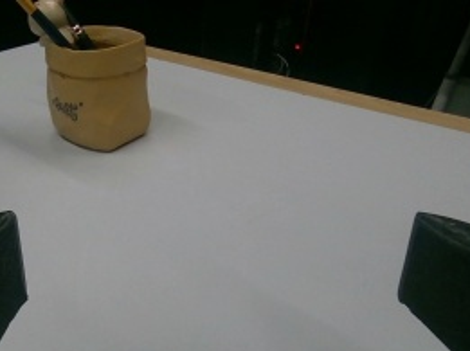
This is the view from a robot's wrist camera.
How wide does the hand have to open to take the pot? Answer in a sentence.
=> It measures about 7.8cm.
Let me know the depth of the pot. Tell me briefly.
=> 27.6cm from the camera.
